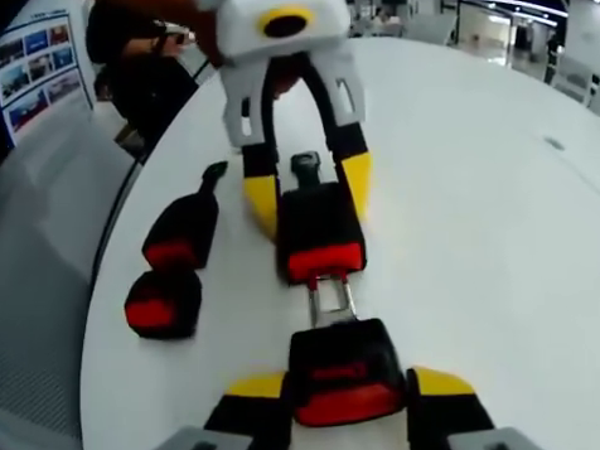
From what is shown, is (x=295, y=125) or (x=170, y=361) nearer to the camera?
(x=170, y=361)

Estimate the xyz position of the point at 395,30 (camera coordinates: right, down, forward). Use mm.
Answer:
(1600, -3795, 3858)

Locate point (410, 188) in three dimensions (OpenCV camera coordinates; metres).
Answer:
(0.092, -0.033, 0.210)

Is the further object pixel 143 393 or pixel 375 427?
pixel 143 393

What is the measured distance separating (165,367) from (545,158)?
437 millimetres

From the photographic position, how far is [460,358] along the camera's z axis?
0.11m

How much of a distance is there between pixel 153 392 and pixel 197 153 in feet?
1.01

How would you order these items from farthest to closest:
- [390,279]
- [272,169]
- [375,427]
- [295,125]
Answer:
[295,125] > [272,169] > [390,279] > [375,427]

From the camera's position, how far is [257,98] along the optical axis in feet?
0.53

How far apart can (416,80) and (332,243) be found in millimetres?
508

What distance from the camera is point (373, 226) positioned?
0.19 m

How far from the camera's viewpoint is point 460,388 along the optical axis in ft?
0.22

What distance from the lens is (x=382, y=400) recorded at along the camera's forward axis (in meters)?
0.09

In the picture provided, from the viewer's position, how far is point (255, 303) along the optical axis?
160 millimetres

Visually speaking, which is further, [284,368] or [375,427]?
[284,368]

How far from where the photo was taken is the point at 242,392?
0.08 m

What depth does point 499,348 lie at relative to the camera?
0.10m

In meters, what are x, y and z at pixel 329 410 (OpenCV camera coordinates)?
(0.010, 0.074, 0.088)

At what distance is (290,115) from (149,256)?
0.29 m

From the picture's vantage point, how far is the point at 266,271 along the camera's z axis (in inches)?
6.91

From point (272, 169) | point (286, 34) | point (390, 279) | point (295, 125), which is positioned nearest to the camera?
point (286, 34)

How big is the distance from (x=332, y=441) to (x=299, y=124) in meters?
0.35

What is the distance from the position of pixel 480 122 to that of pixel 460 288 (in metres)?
0.29
